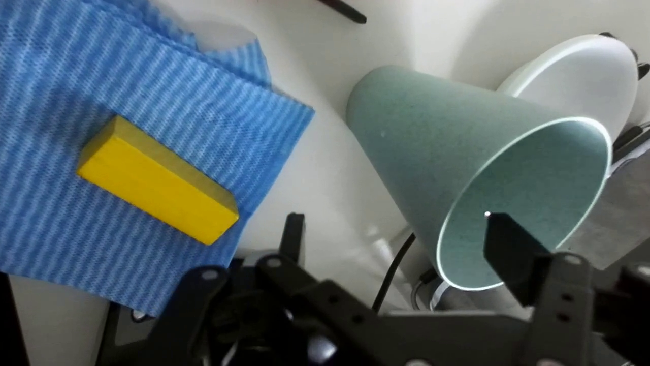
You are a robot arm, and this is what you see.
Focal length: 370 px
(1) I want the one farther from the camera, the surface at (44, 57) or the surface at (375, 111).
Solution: surface at (375, 111)
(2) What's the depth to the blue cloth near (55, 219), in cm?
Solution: 20.7
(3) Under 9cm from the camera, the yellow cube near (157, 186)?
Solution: nope
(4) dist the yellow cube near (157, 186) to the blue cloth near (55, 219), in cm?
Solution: 6.6
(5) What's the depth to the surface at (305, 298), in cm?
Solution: 9.2
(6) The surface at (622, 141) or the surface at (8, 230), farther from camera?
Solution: surface at (622, 141)
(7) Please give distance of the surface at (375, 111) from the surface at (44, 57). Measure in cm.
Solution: 15.9
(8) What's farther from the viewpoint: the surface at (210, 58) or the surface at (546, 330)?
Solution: surface at (210, 58)
